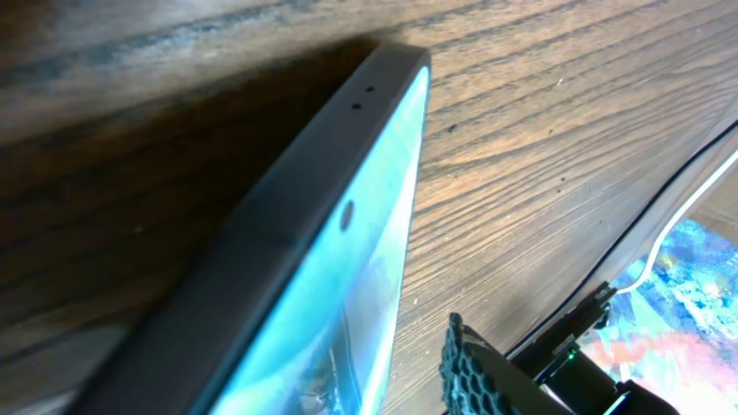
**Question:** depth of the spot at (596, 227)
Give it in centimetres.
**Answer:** about 26.1 centimetres

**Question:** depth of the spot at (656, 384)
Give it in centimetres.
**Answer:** about 96.9 centimetres

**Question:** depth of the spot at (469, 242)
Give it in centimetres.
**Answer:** about 13.8 centimetres

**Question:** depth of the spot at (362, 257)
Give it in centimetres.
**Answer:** about 6.4 centimetres

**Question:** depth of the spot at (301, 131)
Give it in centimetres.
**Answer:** about 6.3 centimetres

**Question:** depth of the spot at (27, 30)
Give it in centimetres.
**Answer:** about 3.7 centimetres

